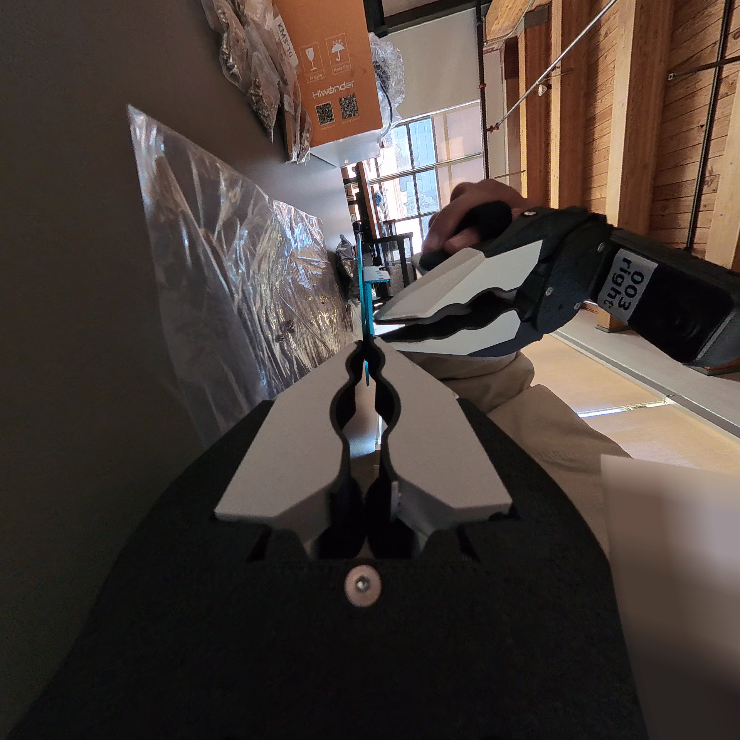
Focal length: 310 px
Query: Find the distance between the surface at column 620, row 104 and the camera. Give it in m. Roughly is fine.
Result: 2.90 m or so.
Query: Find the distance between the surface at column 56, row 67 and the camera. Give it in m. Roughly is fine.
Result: 0.08 m or so.
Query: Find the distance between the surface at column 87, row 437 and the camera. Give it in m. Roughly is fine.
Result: 0.07 m or so.
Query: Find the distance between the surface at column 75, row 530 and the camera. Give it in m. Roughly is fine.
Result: 0.06 m or so.
